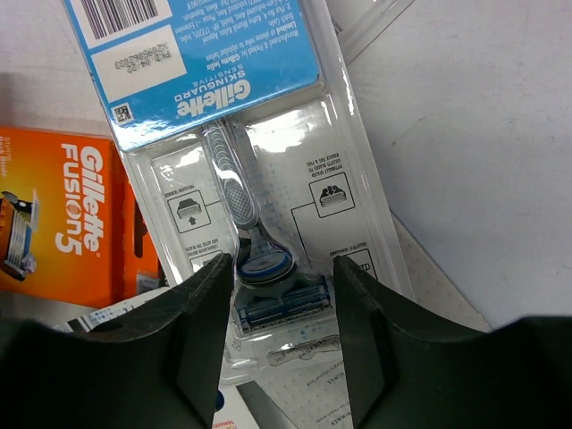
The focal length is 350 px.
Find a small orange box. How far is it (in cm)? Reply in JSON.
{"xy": [76, 245], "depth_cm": 20.0}
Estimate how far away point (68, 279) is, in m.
0.204
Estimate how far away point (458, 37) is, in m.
0.170
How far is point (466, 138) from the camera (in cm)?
17.8
